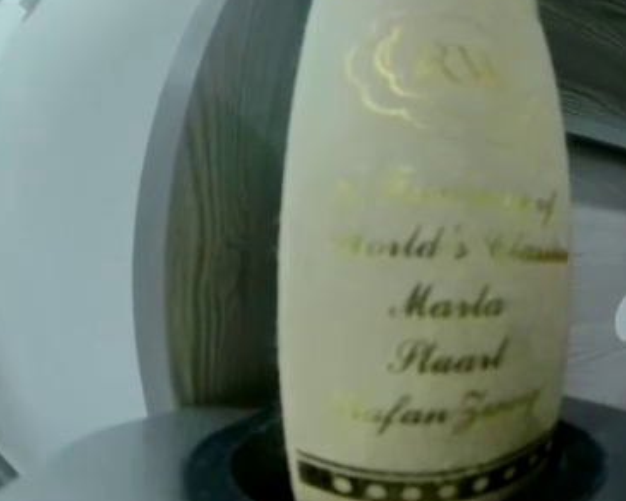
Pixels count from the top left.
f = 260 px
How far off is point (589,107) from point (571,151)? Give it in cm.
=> 4.4
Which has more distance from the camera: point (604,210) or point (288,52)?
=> point (604,210)
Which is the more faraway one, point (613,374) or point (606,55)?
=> point (613,374)
